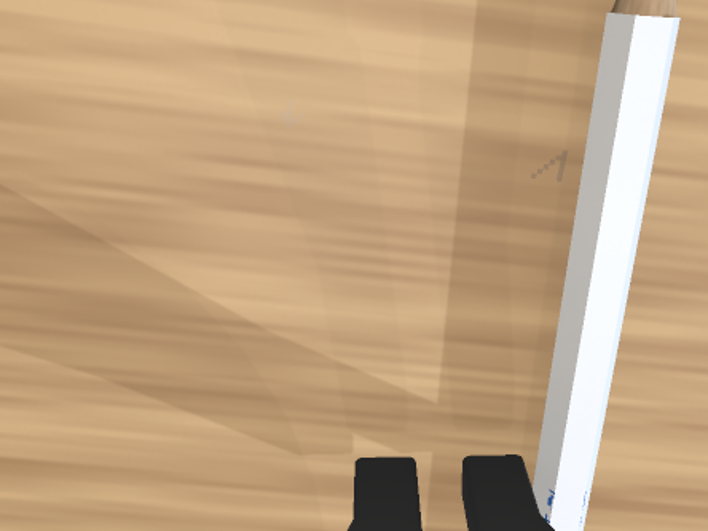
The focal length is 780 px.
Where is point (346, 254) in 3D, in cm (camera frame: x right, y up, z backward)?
(-0.1, 0.2, -11.9)

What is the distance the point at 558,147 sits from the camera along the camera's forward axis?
0.113m

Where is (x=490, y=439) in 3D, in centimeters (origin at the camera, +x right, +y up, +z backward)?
(2.3, -2.9, -13.0)

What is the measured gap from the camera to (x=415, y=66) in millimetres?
109

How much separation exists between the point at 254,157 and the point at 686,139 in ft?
0.206

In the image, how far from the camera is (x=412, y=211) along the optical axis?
0.382ft

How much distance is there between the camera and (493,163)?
0.373 feet

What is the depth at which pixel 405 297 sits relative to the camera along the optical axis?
121mm

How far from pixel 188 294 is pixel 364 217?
0.097 ft

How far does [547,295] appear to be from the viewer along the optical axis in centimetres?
12.1

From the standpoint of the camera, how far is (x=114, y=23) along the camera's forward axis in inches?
4.26

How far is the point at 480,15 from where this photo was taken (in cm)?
10.7

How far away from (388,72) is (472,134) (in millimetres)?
15
